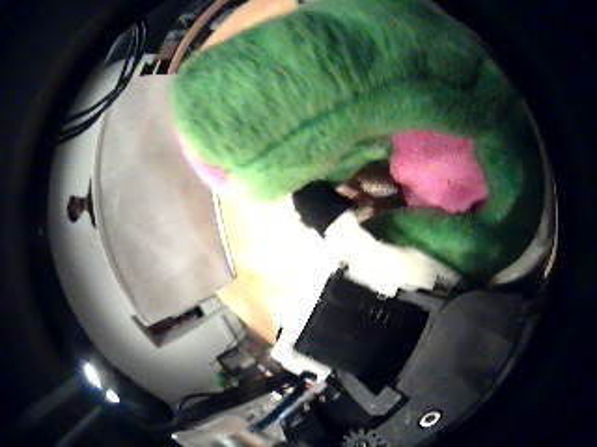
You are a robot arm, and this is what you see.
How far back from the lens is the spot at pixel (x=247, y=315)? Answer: 253 mm
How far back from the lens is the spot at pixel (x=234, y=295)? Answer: 255 mm
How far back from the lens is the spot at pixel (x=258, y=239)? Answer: 140 mm
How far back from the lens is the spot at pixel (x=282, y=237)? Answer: 117 mm
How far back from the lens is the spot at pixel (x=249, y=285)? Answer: 189 mm
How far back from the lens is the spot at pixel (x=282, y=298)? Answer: 145 mm
